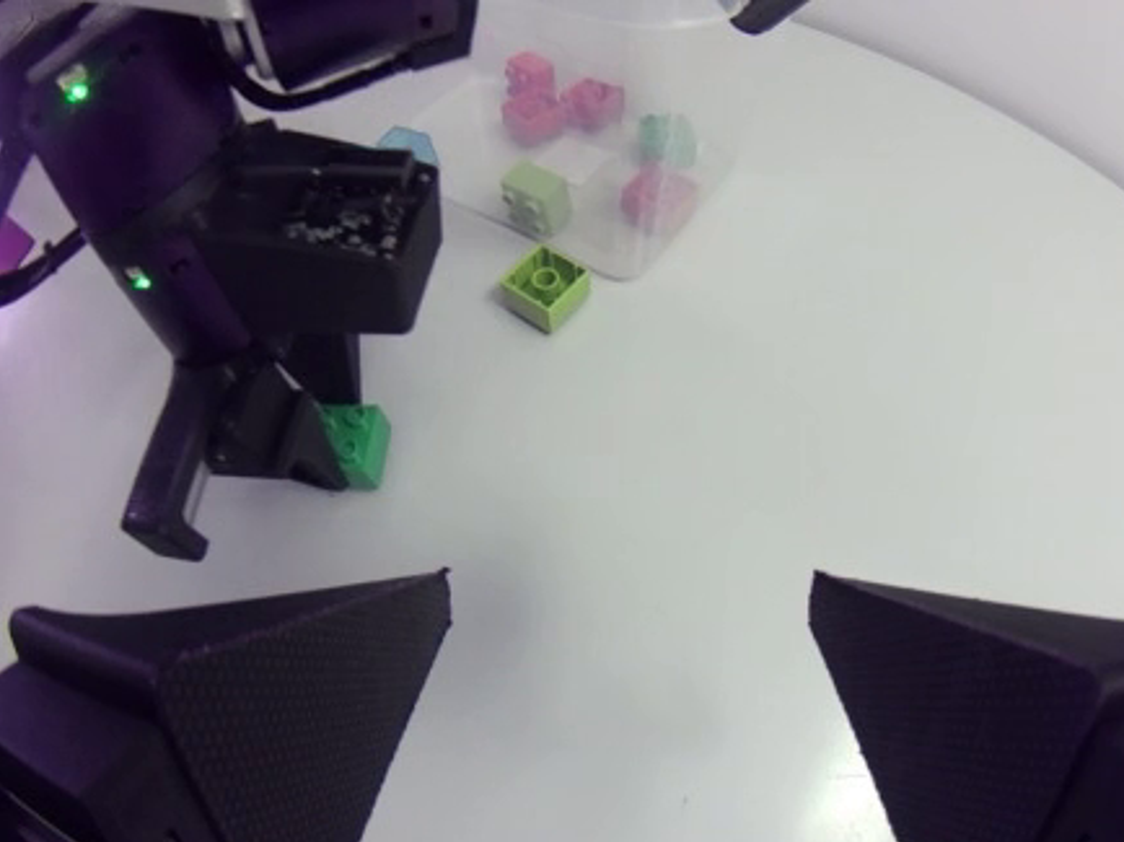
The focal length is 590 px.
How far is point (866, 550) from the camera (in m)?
0.25
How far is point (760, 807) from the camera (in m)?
0.20
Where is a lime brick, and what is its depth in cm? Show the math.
Location: (545, 286)
Opposite edges: (517, 316), (571, 262)
Size in pixels = sqrt((571 - 517)**2 + (316 - 262)**2) = 76 px
Physical size ~ 3.9 cm
Distance from the camera = focal length * physical size / size in pixels = 590 * 3.9 / 76 = 30.3 cm
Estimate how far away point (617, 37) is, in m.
0.16
